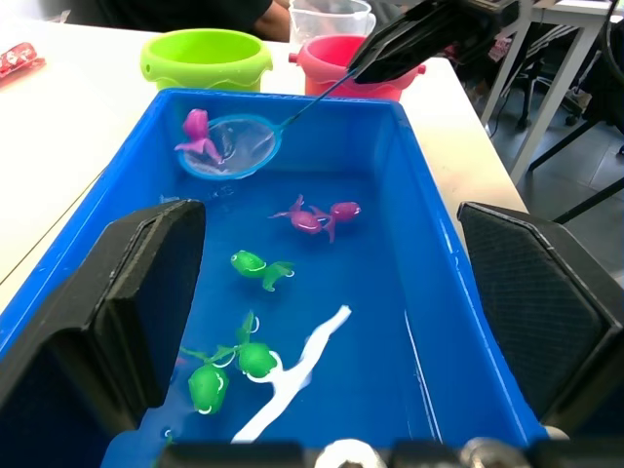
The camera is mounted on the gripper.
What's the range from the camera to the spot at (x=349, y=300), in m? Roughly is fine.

0.24 metres

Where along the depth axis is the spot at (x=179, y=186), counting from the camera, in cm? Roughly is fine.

32 centimetres

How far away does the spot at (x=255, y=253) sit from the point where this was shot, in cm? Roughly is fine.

27 centimetres

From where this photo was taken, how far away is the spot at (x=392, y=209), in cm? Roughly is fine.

28 centimetres

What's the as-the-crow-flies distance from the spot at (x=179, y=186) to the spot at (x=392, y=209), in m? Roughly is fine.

0.18 metres

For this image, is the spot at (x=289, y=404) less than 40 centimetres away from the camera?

yes

